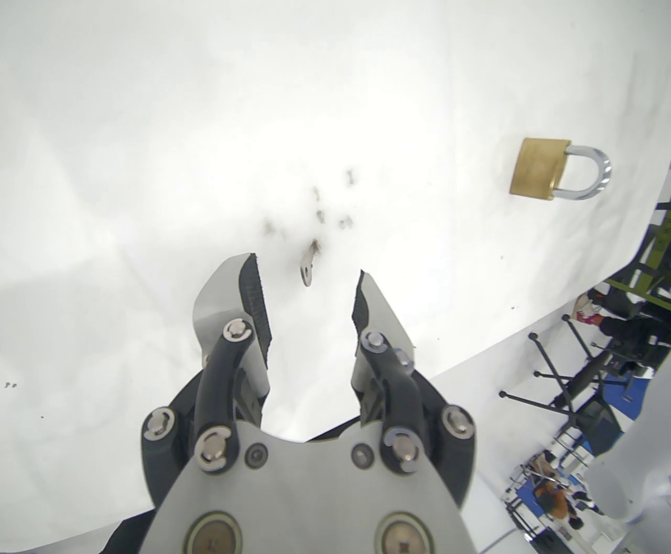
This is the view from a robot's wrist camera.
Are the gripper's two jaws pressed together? No, they are apart
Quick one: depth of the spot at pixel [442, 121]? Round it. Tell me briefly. The camera is 0.16 metres from the spot at pixel [442, 121].
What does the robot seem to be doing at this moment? Reaching over the table with open jaws
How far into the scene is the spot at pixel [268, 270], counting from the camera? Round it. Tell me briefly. Its depth is about 0.15 metres.
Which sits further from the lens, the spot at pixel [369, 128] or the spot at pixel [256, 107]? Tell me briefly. The spot at pixel [369, 128] is more distant.
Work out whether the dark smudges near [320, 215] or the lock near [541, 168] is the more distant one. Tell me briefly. Looks like the lock.
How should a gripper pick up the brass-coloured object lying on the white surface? Close the jaws firmly on opposite sides of its solid body, keeping clear of the curved shackle.
